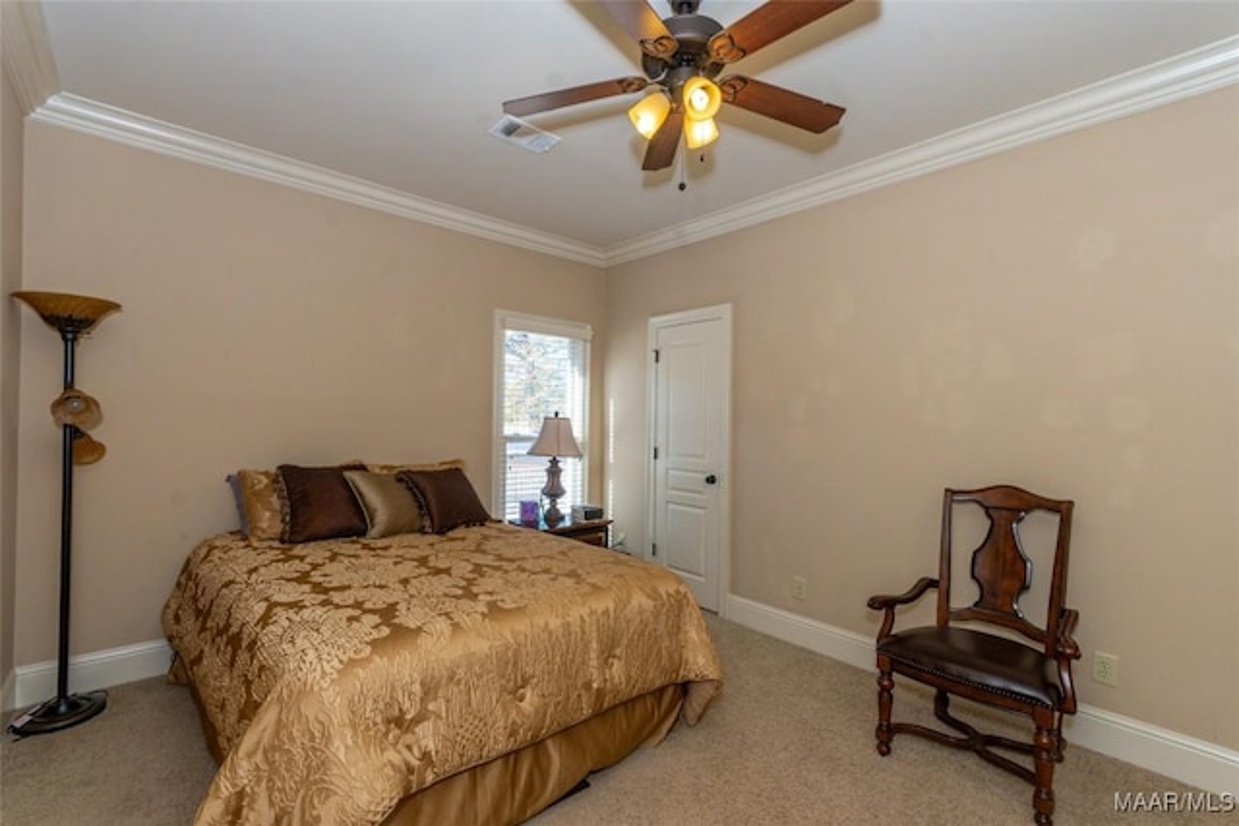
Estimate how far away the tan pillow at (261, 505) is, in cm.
299.6
